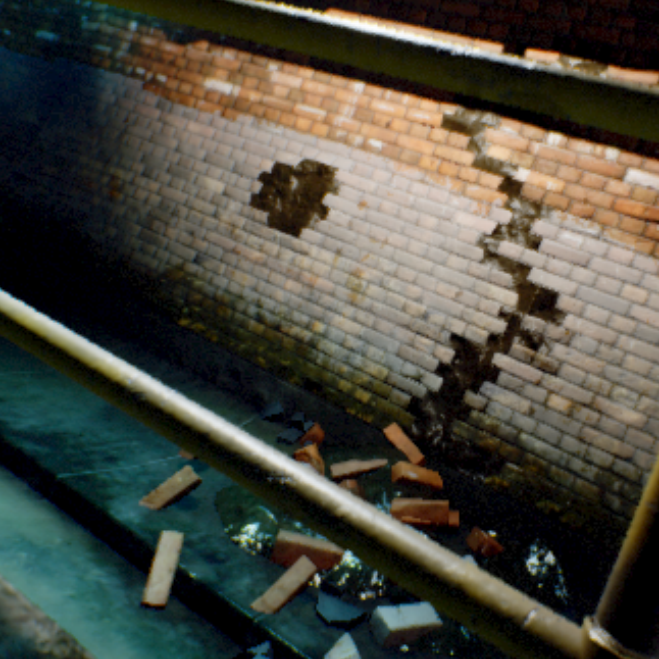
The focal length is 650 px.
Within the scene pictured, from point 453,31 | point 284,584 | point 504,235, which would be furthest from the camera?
point 453,31

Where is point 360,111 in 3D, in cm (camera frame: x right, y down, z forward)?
(24, -154, 457)

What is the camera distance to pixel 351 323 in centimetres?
438

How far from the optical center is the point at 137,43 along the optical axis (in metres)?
5.86

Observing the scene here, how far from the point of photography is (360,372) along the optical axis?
4.30 meters

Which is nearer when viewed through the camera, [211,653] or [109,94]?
[211,653]

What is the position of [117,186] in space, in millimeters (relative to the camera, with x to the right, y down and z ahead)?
(-1674, -1188, 5750)

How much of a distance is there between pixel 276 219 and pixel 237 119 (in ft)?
3.21

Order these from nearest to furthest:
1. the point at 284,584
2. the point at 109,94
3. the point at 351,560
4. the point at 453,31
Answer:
1. the point at 284,584
2. the point at 351,560
3. the point at 453,31
4. the point at 109,94

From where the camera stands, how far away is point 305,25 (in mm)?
739

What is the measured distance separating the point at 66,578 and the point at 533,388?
7.93 feet

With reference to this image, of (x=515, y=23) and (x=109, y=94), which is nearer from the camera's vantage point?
(x=515, y=23)

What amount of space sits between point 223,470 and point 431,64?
0.47 meters

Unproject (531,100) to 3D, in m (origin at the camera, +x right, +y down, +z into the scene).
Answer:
(0.19, -0.22, 0.59)

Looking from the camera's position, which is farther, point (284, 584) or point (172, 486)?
point (172, 486)

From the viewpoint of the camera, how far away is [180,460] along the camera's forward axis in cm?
392

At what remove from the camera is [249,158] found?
5056 millimetres

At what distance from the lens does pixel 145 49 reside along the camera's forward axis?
580cm

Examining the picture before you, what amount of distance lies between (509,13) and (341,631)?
359 centimetres

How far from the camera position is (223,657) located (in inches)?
103

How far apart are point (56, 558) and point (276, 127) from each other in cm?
324

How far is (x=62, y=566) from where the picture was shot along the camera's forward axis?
287 centimetres

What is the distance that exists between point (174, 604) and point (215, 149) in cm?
347
